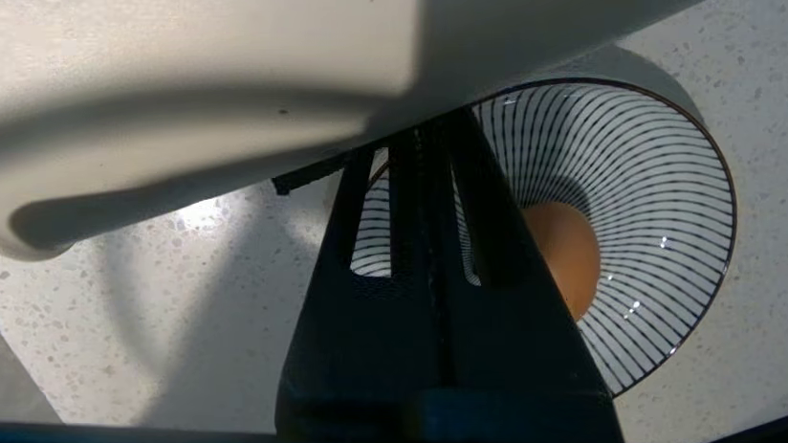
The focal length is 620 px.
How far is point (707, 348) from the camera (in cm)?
33.3
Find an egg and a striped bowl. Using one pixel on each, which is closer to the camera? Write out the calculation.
Egg: pixel (567, 254), depth ~ 24.2 cm
Striped bowl: pixel (658, 181), depth ~ 26.9 cm
Comparison: 24.2 < 26.9
Closer: egg
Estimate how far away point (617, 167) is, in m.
0.27
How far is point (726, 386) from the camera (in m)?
0.35
